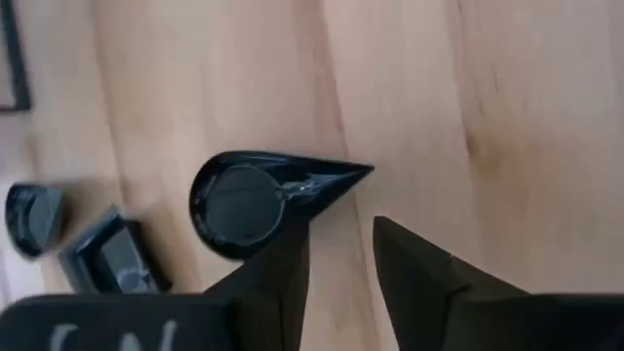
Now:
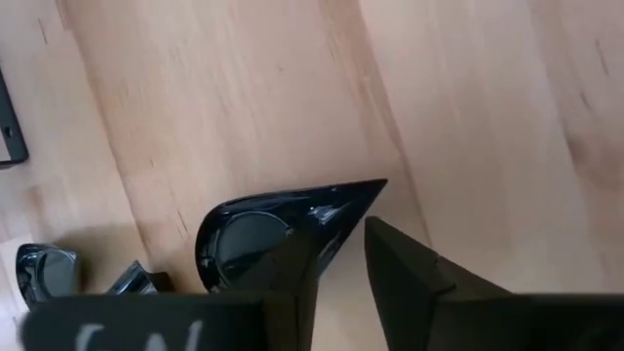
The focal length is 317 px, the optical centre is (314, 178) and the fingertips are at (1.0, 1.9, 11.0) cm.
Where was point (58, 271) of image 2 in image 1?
[43, 213]
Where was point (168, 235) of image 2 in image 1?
[146, 189]
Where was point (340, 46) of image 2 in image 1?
[305, 41]
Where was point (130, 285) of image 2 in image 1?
[106, 229]
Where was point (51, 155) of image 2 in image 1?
[52, 107]
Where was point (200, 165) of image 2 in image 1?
[180, 130]
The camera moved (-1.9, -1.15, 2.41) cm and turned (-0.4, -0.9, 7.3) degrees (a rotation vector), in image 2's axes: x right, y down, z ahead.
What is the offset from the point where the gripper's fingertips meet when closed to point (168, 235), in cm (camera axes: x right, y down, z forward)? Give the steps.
Match in image 1: (146, 189)
Lens distortion: small
Without the rotation = (146, 189) rotated by (0.4, 0.9, -7.3) degrees = (155, 207)
Parallax in y = 207 - 235 = -28 px
Pixels from centre = 207 - 178 = 29 px
Depth = (focal length * move down - pixels from centre * move ahead) / parallax = (317 * (-1.15) - 29 * 2.41) / (-28) = (-364.55 - 69.89) / (-28) = -434.44 / (-28) = 15.5 cm
Right of the camera = (x - centre x) * depth / focal length = (168 - 314) * 15.5 / 317 = -7.1 cm
Down from the camera = (y - centre y) * depth / focal length = (235 - 178) * 15.5 / 317 = 2.8 cm
From the fingertips = (right, down, depth) - fingertips = (-7.1, 2.8, 15.5) - (1.0, 1.9, 11.0) = (-8.1, 0.9, 4.5) cm
Between the fingers? no
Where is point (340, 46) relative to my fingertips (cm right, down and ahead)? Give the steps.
Match in image 1: (305, 41)
Lens distortion: small
Without the rotation = (305, 41) rotated by (0.4, 0.9, -7.3) degrees = (292, 40)
Parallax in x = 292 - 340 = -48 px
Pixels from centre = 292 - 314 = -22 px
Depth = (focal length * move right - pixels from centre * move ahead) / parallax = (317 * (-1.9) - (-22) * 2.41) / (-48) = (-602.3 - (-53.02)) / (-48) = -549.28 / (-48) = 11.4 cm
Right of the camera = (x - centre x) * depth / focal length = (340 - 314) * 11.4 / 317 = 0.9 cm
Down from the camera = (y - centre y) * depth / focal length = (46 - 178) * 11.4 / 317 = -4.7 cm
From the fingertips = (right, down, depth) - fingertips = (0.9, -4.7, 11.4) - (1.0, 1.9, 11.0) = (-0.1, -6.6, 0.4) cm
Between the fingers? no
